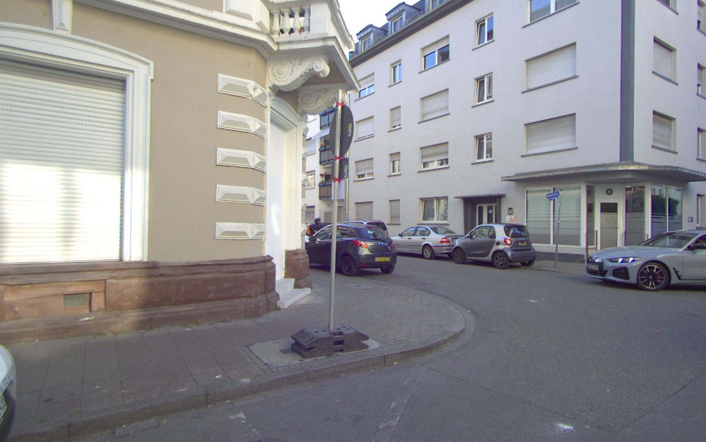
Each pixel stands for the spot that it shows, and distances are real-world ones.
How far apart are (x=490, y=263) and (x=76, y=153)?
13.1m

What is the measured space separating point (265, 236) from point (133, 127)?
293 centimetres

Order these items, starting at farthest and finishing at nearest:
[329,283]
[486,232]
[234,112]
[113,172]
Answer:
[486,232] → [329,283] → [234,112] → [113,172]

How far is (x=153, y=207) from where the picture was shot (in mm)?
5461

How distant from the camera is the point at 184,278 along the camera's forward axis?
18.3 ft

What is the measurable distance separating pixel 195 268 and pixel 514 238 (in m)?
11.3

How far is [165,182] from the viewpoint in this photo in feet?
18.1

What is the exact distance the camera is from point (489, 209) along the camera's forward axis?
19406mm

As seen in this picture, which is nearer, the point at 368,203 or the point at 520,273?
the point at 520,273

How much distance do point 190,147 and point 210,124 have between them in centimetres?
47

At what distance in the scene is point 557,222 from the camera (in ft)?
53.1

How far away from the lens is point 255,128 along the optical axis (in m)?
6.29

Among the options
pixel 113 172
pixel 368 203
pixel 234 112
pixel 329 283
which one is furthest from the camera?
pixel 368 203

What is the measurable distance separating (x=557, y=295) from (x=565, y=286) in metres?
1.29

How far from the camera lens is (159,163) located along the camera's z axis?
18.1 ft

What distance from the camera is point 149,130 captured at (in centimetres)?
540

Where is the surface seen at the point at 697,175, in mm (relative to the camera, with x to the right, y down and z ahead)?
(14077, -1778, 16427)

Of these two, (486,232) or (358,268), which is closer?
(358,268)

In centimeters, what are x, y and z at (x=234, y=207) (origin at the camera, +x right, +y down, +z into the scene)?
(-183, -20, 609)

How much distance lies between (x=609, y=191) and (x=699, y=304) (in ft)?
31.3

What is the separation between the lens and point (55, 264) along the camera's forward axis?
481 cm

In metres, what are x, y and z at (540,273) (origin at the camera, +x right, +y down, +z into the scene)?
(5.55, 1.48, 11.83)
